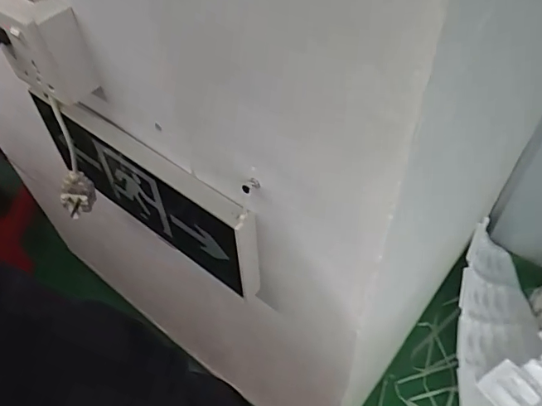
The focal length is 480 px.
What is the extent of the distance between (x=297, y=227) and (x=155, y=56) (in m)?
0.175

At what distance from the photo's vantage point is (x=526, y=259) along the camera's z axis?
1.385 meters

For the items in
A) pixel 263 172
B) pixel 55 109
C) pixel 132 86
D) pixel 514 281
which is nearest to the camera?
pixel 263 172

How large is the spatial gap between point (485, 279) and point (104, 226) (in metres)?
0.935

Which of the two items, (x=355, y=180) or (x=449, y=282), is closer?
(x=355, y=180)

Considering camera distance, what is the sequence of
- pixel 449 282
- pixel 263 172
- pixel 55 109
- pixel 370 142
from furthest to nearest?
pixel 449 282, pixel 55 109, pixel 263 172, pixel 370 142

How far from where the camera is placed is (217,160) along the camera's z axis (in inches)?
16.08

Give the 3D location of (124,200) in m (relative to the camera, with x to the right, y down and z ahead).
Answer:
(-0.178, -0.003, 0.581)

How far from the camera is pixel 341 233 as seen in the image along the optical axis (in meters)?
0.376

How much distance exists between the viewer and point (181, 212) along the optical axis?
475mm

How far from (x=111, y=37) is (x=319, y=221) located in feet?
0.732

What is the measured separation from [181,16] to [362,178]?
0.502 feet

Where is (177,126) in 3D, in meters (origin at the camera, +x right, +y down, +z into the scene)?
(-0.081, -0.067, 0.417)

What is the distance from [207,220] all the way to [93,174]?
223mm

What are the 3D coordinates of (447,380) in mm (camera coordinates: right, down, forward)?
(433, 435, 1171)

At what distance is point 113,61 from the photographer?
0.407 meters

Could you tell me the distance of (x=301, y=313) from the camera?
0.530 metres

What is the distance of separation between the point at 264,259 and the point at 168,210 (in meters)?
0.113

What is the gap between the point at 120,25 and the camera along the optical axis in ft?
1.192

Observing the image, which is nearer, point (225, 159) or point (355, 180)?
point (355, 180)

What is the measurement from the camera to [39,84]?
46.0cm

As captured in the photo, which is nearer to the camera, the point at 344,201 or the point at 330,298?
the point at 344,201

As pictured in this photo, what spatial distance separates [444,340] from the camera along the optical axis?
1245mm
